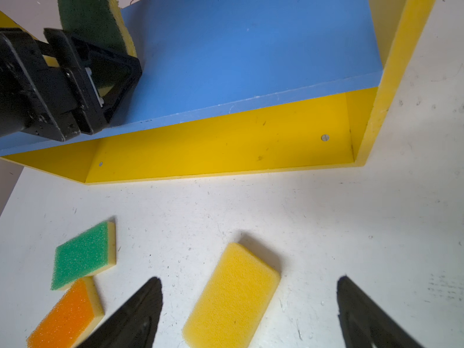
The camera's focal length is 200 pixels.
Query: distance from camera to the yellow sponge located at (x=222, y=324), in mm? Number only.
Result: 218
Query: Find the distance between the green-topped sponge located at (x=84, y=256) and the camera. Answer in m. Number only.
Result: 0.321
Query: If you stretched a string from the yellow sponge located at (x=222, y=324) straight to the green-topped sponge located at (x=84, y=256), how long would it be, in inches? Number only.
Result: 10.2
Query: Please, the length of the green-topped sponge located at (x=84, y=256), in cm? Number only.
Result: 11.7
